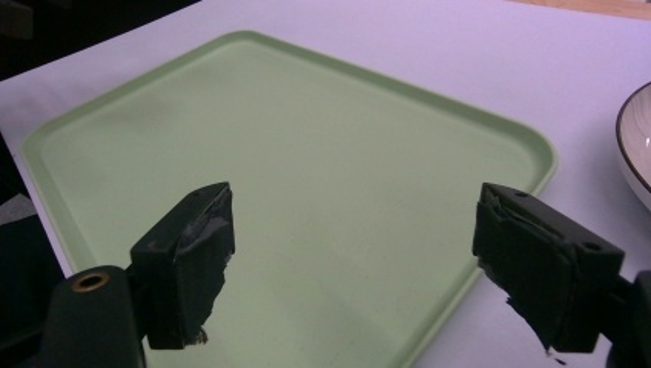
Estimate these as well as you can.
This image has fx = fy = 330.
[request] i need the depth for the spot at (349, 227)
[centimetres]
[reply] approx. 20.7 cm
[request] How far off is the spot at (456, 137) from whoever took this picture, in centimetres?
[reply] approx. 24.5 cm
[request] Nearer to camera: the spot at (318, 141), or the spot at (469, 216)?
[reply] the spot at (469, 216)
